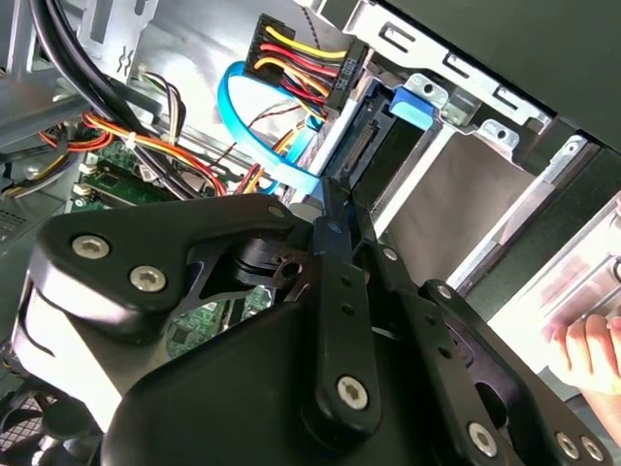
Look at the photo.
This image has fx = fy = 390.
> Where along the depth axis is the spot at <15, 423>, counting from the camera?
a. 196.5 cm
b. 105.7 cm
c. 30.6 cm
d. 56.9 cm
c.
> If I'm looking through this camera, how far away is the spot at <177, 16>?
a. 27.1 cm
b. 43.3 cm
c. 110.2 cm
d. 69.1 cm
a.
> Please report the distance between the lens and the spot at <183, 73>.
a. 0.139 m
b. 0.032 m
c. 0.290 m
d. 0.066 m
c.
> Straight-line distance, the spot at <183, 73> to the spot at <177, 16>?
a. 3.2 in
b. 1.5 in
b.
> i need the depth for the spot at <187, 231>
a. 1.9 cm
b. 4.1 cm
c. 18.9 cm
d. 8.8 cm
d.
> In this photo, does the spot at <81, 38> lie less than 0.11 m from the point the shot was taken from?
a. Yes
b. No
b.
